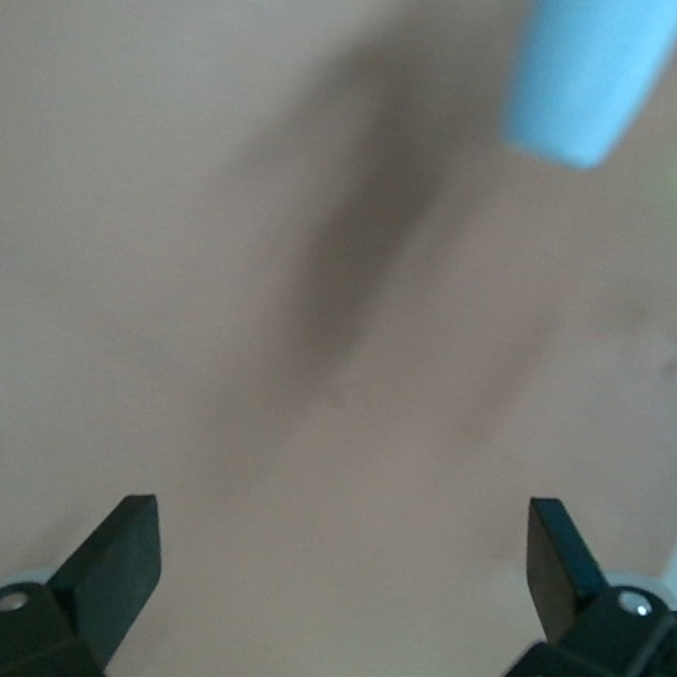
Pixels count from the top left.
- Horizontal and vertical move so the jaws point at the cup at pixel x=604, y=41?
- right by 14.0 centimetres; up by 19.4 centimetres
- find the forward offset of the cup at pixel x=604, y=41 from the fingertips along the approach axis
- 21.8 centimetres
